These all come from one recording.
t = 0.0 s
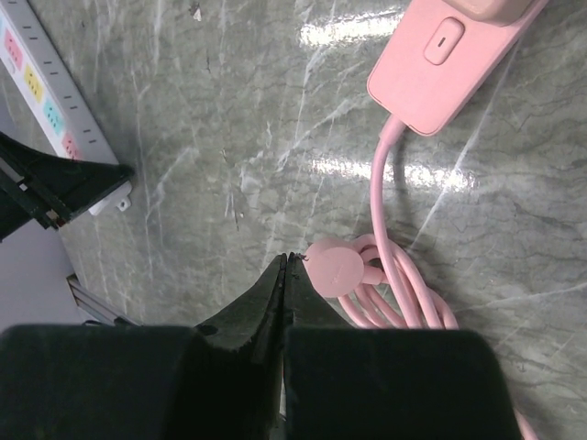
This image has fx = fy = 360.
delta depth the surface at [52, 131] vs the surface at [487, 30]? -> 284 mm
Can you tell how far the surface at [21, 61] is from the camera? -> 406 mm
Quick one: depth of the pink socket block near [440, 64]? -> 155 mm
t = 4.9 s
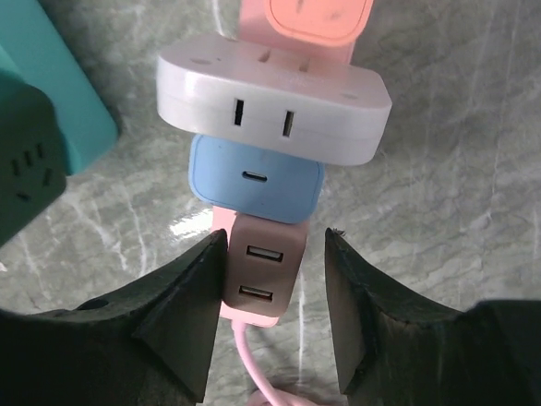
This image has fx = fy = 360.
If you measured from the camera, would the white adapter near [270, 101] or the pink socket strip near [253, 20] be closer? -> the white adapter
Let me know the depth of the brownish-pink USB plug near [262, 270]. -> 130 mm
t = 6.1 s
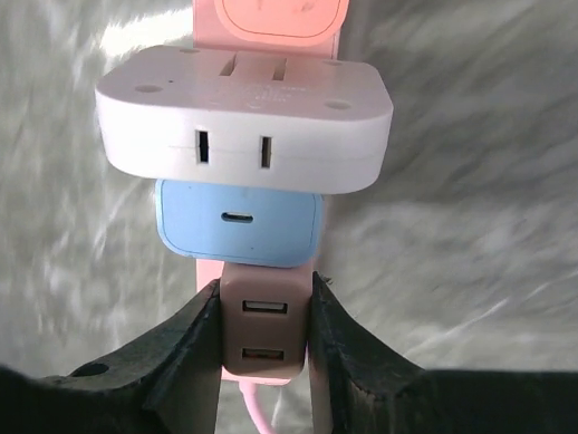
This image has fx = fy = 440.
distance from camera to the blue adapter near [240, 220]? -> 112 mm
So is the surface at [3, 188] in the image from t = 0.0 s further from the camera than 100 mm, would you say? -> yes
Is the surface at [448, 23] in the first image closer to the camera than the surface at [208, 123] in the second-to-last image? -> no
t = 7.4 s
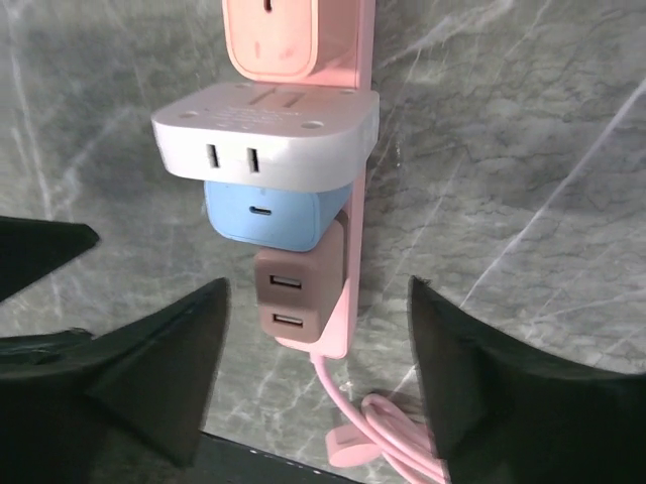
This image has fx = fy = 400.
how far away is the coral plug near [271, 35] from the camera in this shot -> 107 mm
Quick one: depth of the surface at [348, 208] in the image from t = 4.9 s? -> 192 mm
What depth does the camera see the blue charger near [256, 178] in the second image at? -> 118 mm
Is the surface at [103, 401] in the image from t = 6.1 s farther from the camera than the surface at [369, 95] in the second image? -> no
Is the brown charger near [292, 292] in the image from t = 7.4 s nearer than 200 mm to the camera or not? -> yes
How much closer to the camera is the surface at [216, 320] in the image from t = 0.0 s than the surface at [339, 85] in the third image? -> 22 mm
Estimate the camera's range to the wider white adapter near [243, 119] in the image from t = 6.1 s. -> 87 mm
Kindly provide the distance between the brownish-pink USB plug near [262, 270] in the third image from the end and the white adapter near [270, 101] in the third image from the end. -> 63 mm
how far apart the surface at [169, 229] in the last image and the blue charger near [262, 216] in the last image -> 146 mm
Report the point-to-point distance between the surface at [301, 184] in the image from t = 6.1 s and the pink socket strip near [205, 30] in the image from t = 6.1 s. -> 58 mm
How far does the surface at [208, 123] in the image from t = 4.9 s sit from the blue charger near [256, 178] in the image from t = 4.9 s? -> 28 mm
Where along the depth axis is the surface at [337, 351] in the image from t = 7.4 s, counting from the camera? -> 216 mm
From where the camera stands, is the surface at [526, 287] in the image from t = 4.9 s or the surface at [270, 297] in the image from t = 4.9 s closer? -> the surface at [270, 297] in the image from t = 4.9 s
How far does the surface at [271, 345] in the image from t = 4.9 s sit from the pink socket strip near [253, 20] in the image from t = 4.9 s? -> 201 mm
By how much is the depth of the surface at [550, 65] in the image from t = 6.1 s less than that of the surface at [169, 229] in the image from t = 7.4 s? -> 113 mm
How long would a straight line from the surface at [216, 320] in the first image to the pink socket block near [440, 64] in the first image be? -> 141 mm
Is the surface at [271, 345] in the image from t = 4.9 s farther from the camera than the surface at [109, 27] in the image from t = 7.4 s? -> yes
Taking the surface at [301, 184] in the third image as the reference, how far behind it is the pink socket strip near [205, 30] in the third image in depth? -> 28 mm
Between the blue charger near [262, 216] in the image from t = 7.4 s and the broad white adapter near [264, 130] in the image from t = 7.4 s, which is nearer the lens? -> the broad white adapter
